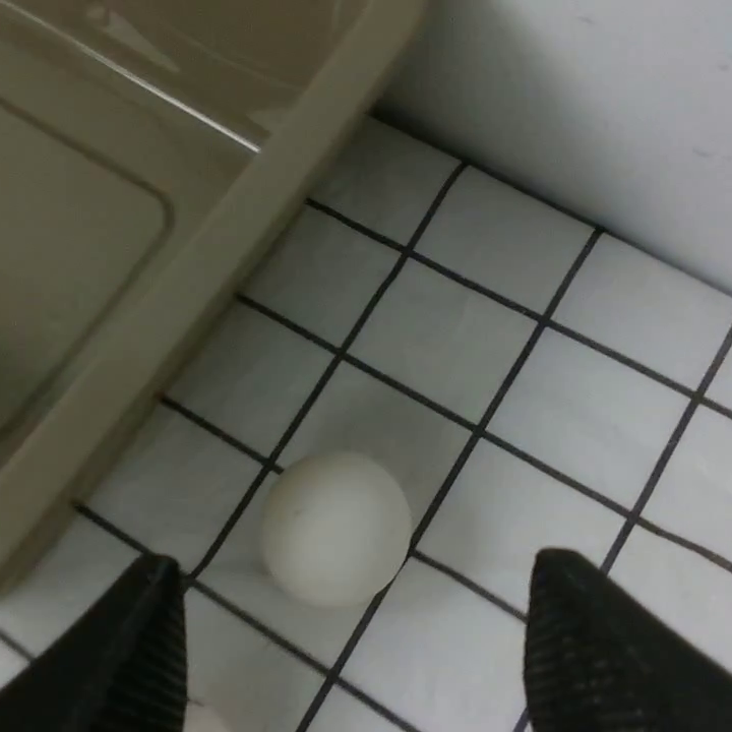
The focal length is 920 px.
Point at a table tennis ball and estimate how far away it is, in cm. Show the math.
Position in the image: (336, 527)
Edge pixels: (336, 453), (336, 606)
Apparent span = 606 - 453 = 153 px
True span ≈ 4.2 cm
Distance = focal length × true span / apparent span = 920 × 4.2 / 153 = 25.3 cm
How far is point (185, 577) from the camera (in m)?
0.272
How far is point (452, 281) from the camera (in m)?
0.299
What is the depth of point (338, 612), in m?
0.266
